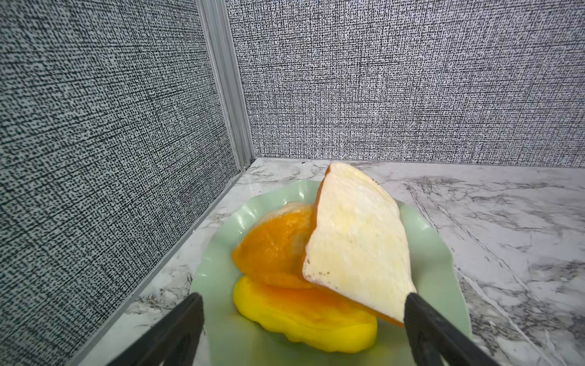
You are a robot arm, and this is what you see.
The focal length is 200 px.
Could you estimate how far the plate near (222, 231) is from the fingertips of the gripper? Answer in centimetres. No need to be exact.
approx. 15 cm
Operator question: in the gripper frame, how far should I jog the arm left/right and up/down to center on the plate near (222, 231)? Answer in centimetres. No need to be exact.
left 8 cm, down 5 cm
